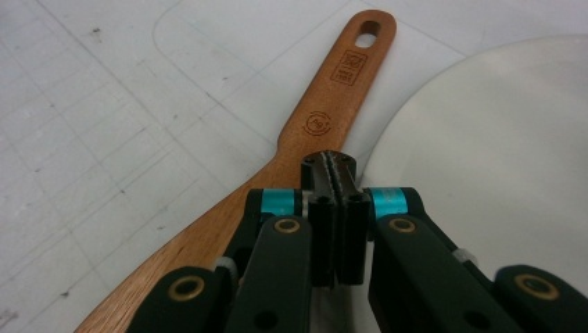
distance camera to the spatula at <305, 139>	5 inches
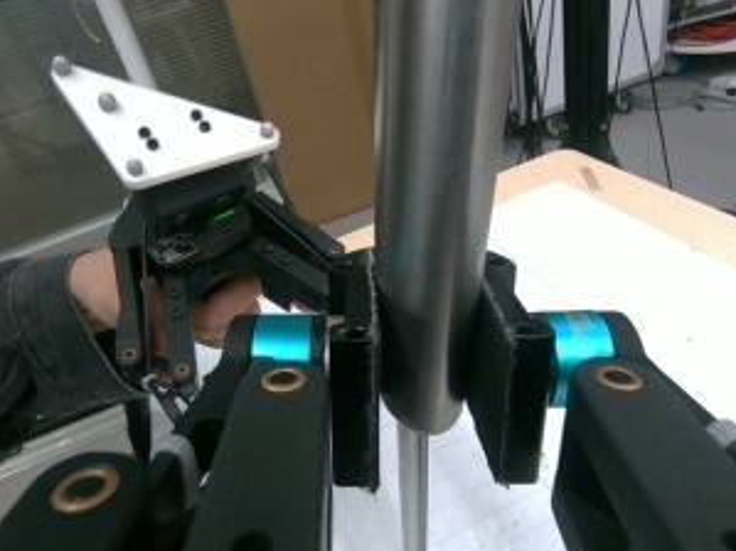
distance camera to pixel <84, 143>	89 inches
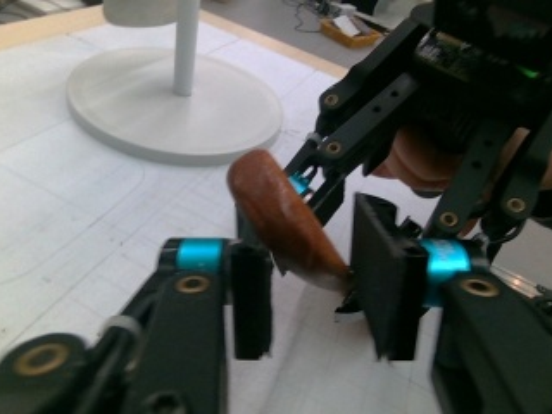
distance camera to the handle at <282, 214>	3 inches
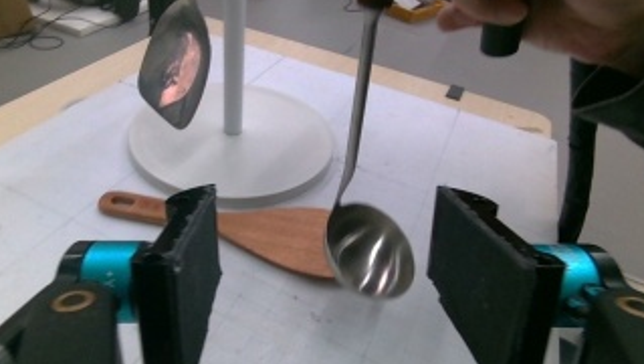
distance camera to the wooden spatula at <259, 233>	14 inches
